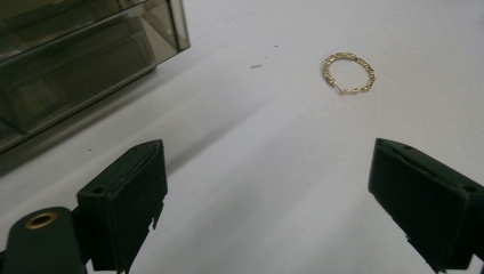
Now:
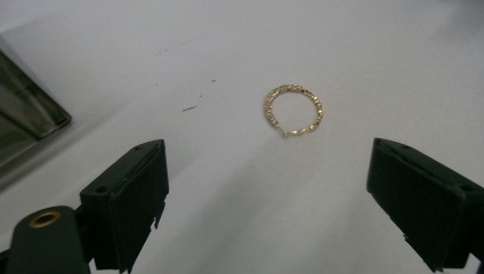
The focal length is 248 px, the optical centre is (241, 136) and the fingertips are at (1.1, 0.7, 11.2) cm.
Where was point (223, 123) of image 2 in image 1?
[286, 80]
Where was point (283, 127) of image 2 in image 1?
[340, 86]
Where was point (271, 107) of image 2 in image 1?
[328, 70]
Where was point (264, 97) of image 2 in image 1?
[322, 61]
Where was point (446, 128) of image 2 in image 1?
out of view
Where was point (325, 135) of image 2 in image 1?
[377, 95]
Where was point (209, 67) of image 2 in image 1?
[272, 35]
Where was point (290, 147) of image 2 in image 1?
[346, 103]
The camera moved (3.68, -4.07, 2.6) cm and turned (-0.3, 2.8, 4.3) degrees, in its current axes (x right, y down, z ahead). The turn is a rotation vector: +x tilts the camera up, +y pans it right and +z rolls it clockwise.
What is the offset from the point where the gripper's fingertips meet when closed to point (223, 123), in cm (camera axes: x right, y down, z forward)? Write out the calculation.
In image 1: (286, 80)
Lens distortion: small
Corrected for the turn = (286, 80) rotated by (0.3, -2.8, -4.3) degrees = (269, 76)
Parallax in y = 76 − 123 = -47 px
Pixels from centre = 76 − 136 = -60 px
Depth = (focal length × move down − pixels from centre × move ahead) / parallax = (248 × (-4.07) − (-60) × 2.6) / (-47) = (-1009.36 − (-156)) / (-47) = -853.36 / (-47) = 18.2 cm
Right of the camera = (x − centre x) × depth / focal length = (223 − 241) × 18.2 / 248 = -1.3 cm
Down from the camera = (y − centre y) × depth / focal length = (123 − 136) × 18.2 / 248 = -1.0 cm
Offset = (right, down, depth) − fingertips = (-1.3, -1.0, 18.2) − (1.1, 0.7, 11.2) = (-2.4, -1.7, 7.0) cm
Would the fingertips close on that exact spot? no
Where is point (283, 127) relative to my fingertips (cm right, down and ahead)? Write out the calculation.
In image 1: (340, 86)
Lens distortion: small
Corrected for the turn = (340, 86) rotated by (0.3, -2.8, -4.3) degrees = (322, 79)
Parallax in y = 79 − 127 = -48 px
Pixels from centre = 79 − 136 = -57 px
Depth = (focal length × move down − pixels from centre × move ahead) / parallax = (248 × (-4.07) − (-57) × 2.6) / (-48) = (-1009.36 − (-148.2)) / (-48) = -861.16 / (-48) = 17.9 cm
Right of the camera = (x − centre x) × depth / focal length = (283 − 241) × 17.9 / 248 = 3.0 cm
Down from the camera = (y − centre y) × depth / focal length = (127 − 136) × 17.9 / 248 = -0.6 cm
Offset = (right, down, depth) − fingertips = (3.0, -0.6, 17.9) − (1.1, 0.7, 11.2) = (1.9, -1.3, 6.7) cm
Would the fingertips close on that exact spot? no
